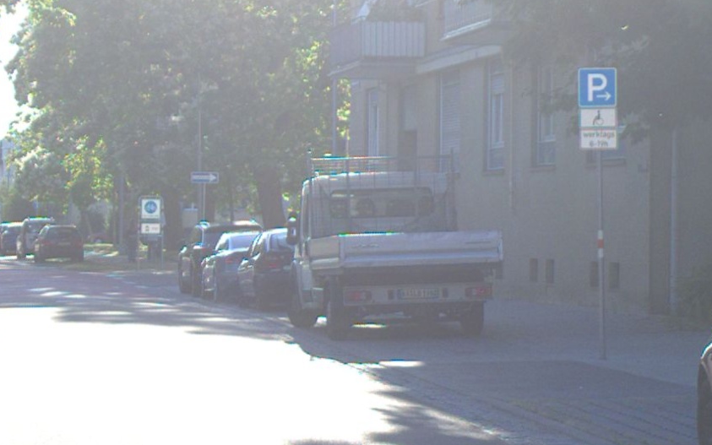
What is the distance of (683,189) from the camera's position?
143 feet

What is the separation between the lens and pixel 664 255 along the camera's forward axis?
44113 mm

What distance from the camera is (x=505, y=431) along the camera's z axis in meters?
21.3

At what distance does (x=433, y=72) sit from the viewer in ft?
206

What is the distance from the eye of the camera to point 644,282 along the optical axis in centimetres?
4530

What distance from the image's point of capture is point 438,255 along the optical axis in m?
36.7
